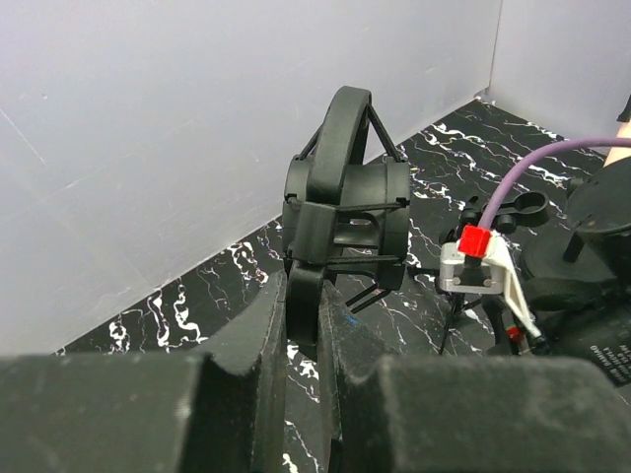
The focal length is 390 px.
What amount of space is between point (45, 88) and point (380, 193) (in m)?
0.459

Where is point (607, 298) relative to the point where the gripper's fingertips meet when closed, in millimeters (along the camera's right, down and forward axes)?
(193, 19, 93)

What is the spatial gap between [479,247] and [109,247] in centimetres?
52.7

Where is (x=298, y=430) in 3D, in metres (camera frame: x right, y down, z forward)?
(-0.012, 0.234, 0.473)

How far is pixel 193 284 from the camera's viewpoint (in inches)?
25.79

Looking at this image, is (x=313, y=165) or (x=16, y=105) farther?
(x=16, y=105)

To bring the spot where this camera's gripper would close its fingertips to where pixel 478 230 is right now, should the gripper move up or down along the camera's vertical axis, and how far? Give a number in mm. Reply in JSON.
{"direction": "up", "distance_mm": 24}

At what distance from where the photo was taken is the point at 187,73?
0.497 meters

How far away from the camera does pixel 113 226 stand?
56.3 centimetres

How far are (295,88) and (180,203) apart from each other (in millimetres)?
250

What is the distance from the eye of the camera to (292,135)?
637 millimetres

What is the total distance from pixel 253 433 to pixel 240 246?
2.085 ft

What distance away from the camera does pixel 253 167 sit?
24.88 inches

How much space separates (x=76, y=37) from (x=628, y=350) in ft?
1.835

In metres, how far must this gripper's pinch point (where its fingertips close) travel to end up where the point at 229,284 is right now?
0.509

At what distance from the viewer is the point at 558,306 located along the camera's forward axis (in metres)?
0.259

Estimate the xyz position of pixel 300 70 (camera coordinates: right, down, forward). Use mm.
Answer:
(-12, -255, 579)

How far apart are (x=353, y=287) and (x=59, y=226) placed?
421 mm

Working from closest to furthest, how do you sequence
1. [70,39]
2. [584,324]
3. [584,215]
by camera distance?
1. [584,215]
2. [584,324]
3. [70,39]

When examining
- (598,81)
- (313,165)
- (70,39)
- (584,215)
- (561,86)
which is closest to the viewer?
(313,165)

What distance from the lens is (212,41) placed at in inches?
19.31

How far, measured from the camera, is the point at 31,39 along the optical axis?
0.396 m

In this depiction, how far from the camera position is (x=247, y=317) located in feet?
0.328

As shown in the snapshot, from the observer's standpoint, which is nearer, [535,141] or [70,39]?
[70,39]

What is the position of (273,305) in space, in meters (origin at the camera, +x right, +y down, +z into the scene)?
(-0.010, 0.019, 0.109)

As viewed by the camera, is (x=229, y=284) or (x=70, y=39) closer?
(x=70, y=39)

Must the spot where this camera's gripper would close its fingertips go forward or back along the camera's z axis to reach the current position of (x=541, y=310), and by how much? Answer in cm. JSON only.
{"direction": "forward", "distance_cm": 11.9}
